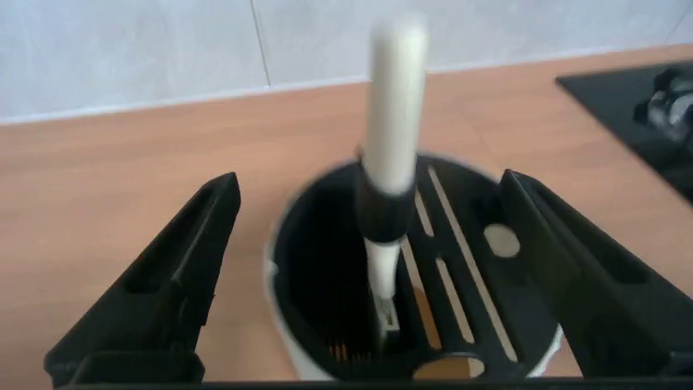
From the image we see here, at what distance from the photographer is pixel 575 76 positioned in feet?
2.196

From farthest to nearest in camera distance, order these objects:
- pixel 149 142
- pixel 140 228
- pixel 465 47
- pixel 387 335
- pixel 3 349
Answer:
pixel 465 47 → pixel 149 142 → pixel 140 228 → pixel 3 349 → pixel 387 335

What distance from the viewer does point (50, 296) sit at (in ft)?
1.194

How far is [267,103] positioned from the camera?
2.000 feet

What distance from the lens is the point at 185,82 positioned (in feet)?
2.044

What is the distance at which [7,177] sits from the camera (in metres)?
0.483

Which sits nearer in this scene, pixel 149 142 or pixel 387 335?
pixel 387 335

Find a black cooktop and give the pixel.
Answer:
(639, 92)

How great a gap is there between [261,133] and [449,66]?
15.80 inches

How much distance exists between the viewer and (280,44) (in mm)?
601

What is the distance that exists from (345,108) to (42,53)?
48.7 centimetres

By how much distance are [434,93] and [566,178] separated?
265 millimetres

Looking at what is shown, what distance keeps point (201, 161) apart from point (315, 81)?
272mm

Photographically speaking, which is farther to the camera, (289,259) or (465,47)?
(465,47)

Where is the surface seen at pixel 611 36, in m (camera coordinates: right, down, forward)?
(0.550, -0.335, 0.709)

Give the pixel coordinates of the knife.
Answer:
[392,108]

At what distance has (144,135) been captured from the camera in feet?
1.792

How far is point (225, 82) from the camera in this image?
0.636 metres

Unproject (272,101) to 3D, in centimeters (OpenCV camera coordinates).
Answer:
(-12.8, -17.2, 61.5)
